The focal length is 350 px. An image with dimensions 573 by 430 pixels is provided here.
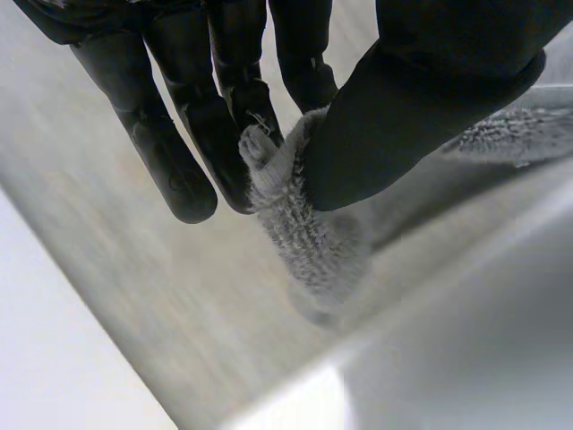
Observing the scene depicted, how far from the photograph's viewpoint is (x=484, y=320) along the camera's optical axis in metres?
0.449

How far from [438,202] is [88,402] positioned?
1.838 feet

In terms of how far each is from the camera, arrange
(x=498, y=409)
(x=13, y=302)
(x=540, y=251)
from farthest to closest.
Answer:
1. (x=540, y=251)
2. (x=13, y=302)
3. (x=498, y=409)

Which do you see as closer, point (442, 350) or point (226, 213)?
point (442, 350)

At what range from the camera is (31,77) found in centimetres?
51.7

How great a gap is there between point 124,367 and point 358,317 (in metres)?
0.362

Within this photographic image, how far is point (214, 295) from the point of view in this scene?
1.804 ft

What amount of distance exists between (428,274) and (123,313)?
487 millimetres

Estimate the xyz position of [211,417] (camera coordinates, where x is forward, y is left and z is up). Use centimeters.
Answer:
(55.8, 12.1, -31.9)

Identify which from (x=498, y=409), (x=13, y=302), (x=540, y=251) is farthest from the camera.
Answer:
(x=540, y=251)

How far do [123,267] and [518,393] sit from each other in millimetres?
529

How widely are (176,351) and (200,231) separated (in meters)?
0.194

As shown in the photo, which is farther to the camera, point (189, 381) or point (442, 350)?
point (189, 381)

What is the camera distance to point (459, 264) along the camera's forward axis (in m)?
0.568

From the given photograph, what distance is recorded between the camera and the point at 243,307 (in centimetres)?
55.3

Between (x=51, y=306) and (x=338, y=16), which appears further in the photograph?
(x=338, y=16)

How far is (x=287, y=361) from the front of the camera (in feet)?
1.840

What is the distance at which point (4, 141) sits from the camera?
519mm

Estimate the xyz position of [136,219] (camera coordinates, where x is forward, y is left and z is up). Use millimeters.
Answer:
(537, 231, -2)

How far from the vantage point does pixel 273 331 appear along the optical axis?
55.8 centimetres

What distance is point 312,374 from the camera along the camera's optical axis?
56.1 centimetres

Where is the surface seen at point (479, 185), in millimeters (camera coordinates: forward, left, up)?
(565, -311, 52)

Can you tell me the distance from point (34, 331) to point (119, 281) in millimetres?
137
